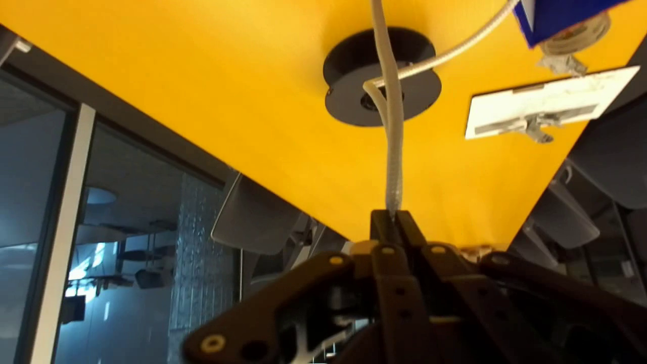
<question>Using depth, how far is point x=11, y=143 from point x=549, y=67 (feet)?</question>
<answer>9.3 ft</answer>
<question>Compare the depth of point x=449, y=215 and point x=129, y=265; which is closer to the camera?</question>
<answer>point x=449, y=215</answer>
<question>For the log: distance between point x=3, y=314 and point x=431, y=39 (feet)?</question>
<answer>8.3 ft</answer>
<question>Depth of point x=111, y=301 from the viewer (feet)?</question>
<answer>12.0 ft</answer>
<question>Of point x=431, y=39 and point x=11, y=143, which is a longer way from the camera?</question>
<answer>point x=11, y=143</answer>
